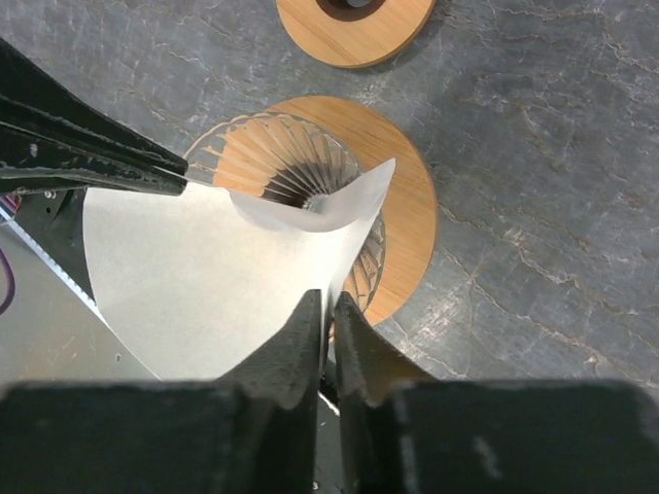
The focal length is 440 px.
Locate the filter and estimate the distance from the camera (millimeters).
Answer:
[197, 278], 175 millimeters

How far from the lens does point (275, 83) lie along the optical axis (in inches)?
14.50

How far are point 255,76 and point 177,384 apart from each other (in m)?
0.375

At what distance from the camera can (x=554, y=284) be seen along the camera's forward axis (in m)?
0.324

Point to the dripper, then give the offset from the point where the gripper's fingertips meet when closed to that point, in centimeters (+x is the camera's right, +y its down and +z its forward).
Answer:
(295, 165), offset (-1.6, -5.8, 7.1)

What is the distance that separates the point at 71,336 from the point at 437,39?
482 millimetres

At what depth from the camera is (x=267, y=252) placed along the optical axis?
0.164 meters

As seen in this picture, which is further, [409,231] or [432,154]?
[432,154]

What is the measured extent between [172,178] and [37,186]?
42 millimetres

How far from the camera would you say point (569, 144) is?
0.998ft

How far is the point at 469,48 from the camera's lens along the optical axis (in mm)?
315

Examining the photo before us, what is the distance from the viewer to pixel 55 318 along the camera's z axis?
1.658 feet

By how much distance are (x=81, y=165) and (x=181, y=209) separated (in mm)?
56

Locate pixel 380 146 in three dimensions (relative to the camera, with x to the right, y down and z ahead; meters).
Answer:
(0.024, -0.046, 0.203)

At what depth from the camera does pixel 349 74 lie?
34.6 cm

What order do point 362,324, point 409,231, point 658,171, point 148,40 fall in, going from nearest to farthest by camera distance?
point 362,324 < point 409,231 < point 658,171 < point 148,40

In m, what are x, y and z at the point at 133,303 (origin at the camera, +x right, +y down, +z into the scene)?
(-0.078, 0.023, 0.178)

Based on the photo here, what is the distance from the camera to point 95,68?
1.401 feet

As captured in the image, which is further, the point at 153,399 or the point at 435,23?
the point at 435,23
